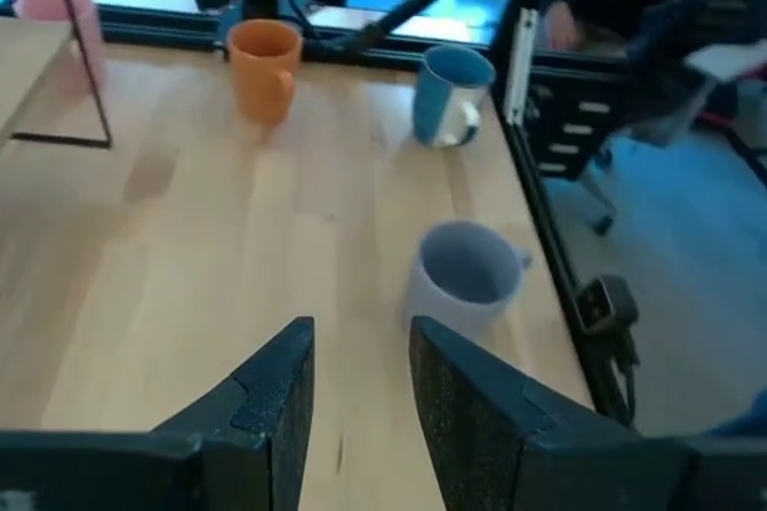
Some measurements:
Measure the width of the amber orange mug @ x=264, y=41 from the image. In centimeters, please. Approx. 7.5 centimetres.
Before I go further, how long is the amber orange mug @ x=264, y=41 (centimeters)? Approx. 12.3 centimetres.
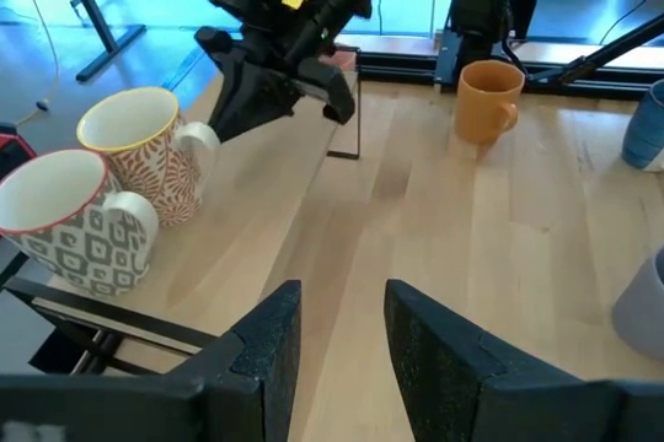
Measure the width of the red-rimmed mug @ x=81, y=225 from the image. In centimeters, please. Approx. 7.9 centimetres.
